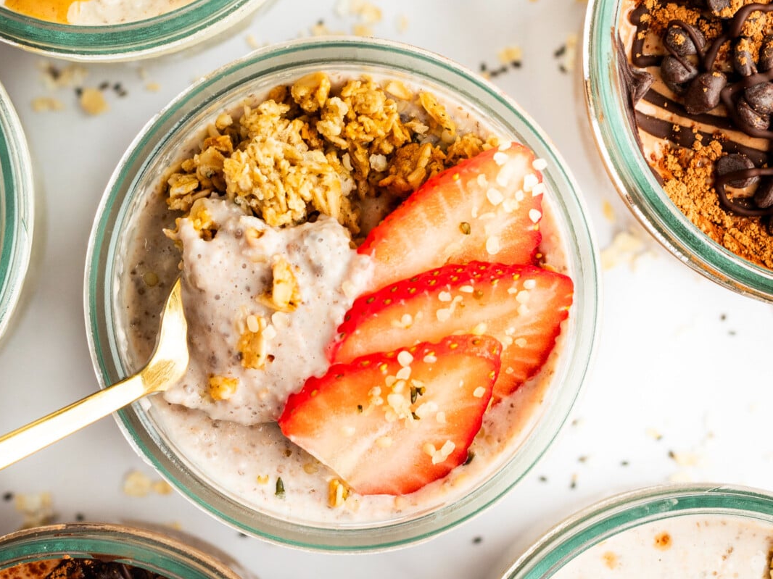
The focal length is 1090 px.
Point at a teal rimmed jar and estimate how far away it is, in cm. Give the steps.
Pixel: (151, 177)
Opposite edges: (224, 69), (443, 529)
Span in pixels = sqrt((443 - 224)^2 + (529 - 69)^2) = 509 px
Real span: about 9.8 cm
Distance from the camera = focal length * real span / span in pixels = 1090 * 9.8 / 509 = 21.0 cm
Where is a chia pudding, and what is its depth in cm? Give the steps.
Pixel: (320, 281)
Opposite edges: (272, 514), (313, 76)
Span in pixels = sqrt((313 - 272)^2 + (514 - 76)^2) = 440 px
Real span: about 8.2 cm
Distance from the camera = focal length * real span / span in pixels = 1090 * 8.2 / 440 = 20.3 cm
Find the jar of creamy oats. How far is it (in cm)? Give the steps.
Pixel: (246, 427)
Opposite edges: (281, 46), (344, 546)
Span in pixels = sqrt((344 - 281)^2 + (546 - 46)^2) = 504 px
Real span: about 9.7 cm
Distance from the camera = focal length * real span / span in pixels = 1090 * 9.7 / 504 = 21.0 cm
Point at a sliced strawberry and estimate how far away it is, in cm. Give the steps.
Pixel: (464, 310)
Opposite edges: (339, 326), (567, 310)
Span in pixels = sqrt((567 - 339)^2 + (326 - 310)^2) = 229 px
Real span: about 4.0 cm
Distance from the camera = focal length * real span / span in pixels = 1090 * 4.0 / 229 = 19.0 cm
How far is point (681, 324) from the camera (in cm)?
22.9
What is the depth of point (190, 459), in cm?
20.7
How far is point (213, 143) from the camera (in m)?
0.20
